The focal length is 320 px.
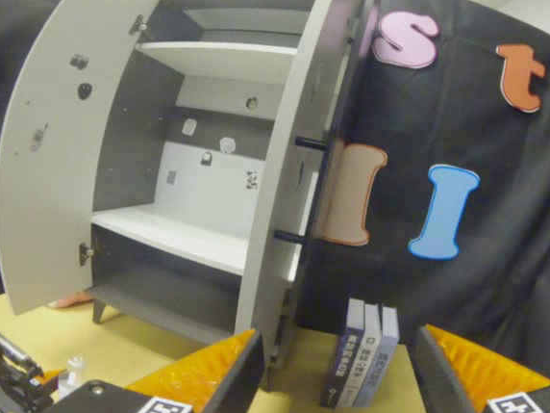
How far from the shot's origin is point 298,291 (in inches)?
21.44

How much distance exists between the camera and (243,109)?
0.72m

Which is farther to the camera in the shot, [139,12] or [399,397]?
[399,397]

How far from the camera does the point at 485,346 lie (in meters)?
0.77

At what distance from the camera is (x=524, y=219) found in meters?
0.65

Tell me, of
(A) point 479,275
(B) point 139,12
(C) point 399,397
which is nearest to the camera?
(B) point 139,12

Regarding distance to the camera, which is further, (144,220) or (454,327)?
(454,327)

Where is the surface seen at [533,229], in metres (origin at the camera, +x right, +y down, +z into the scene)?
(0.742, 0.080, 0.650)

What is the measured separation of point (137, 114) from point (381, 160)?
0.64 m

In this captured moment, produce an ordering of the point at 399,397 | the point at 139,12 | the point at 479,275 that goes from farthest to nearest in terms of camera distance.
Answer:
the point at 479,275 > the point at 399,397 > the point at 139,12

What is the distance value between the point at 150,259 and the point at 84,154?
415mm

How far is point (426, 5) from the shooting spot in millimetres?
660

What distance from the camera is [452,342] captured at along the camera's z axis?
11.1 centimetres

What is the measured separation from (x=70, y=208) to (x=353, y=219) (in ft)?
2.33

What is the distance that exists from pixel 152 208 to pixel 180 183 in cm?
11.1

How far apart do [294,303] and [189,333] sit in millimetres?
229

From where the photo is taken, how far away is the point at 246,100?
715mm

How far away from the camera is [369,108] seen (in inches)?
30.01

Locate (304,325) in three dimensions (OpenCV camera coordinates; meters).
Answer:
(0.082, 0.442, 0.924)

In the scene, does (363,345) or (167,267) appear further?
(167,267)

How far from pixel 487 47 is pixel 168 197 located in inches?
41.42

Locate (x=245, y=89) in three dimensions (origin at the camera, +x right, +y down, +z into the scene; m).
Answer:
(-0.084, -0.330, 0.711)

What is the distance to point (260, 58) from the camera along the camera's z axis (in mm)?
513
